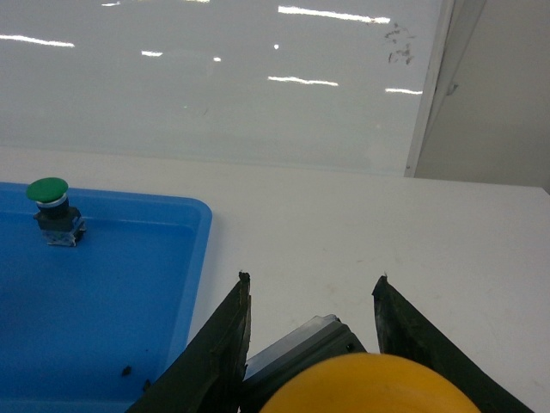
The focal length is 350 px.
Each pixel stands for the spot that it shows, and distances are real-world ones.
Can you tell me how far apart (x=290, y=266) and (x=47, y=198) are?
0.274 metres

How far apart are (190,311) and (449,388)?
291mm

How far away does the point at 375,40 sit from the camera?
1.772 feet

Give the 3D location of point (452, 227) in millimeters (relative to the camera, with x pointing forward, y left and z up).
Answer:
(524, -260, -17)

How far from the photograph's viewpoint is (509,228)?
0.537m

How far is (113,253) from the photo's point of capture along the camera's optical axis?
40.0 cm

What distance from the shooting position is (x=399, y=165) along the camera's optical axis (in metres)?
0.625

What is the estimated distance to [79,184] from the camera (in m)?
0.493

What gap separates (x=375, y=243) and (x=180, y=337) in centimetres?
28.8

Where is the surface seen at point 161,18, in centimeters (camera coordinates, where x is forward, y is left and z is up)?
(49.9, 17.5, 29.0)

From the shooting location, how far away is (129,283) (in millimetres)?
372

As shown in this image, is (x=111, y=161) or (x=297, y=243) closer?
(x=297, y=243)

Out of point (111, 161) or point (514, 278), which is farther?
point (111, 161)

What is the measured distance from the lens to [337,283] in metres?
0.414

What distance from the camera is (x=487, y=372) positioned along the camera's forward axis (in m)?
0.352

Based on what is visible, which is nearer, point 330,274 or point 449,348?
point 449,348

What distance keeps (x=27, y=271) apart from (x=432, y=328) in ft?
1.393

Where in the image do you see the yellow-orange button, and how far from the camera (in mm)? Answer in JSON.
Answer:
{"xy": [369, 387], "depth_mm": 61}
